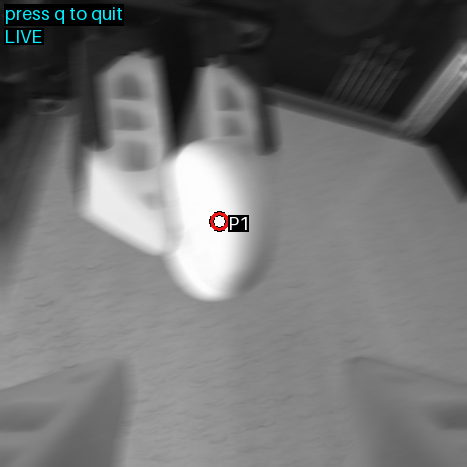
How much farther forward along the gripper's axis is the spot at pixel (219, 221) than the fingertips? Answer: Around 2.9 cm
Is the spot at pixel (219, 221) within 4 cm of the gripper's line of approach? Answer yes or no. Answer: Yes
